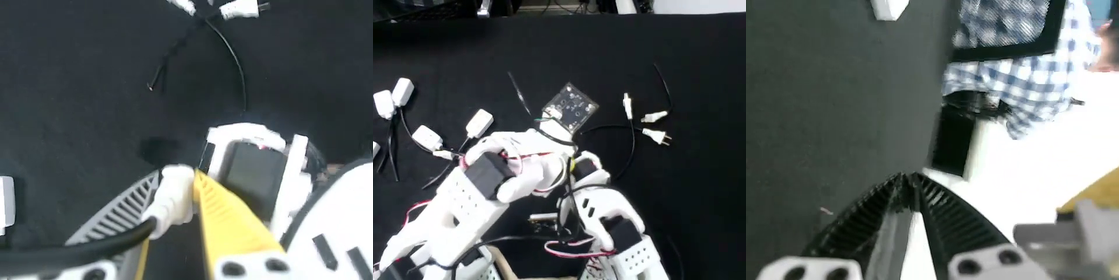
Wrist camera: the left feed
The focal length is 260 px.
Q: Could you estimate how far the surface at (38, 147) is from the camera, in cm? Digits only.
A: 27.0
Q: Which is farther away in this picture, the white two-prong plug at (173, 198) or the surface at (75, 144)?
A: surface at (75, 144)
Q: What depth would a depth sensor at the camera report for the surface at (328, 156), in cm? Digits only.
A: 27.1
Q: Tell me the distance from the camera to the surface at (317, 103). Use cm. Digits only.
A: 27.9
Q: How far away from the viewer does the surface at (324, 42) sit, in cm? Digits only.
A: 28.5
